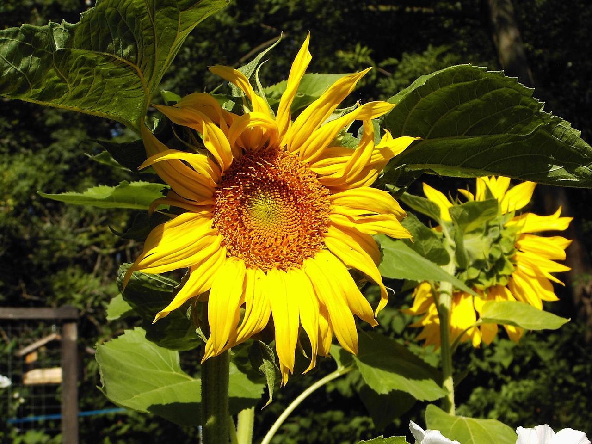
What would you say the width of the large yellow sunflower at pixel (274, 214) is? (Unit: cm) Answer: 22.0 cm
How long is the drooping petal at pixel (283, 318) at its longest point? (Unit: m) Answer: 0.069 m
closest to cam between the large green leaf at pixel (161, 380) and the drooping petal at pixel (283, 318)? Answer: The drooping petal
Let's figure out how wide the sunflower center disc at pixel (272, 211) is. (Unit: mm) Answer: 81 mm
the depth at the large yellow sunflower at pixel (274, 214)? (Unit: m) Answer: 0.623 m
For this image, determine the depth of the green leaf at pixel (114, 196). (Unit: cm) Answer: 69.1 cm
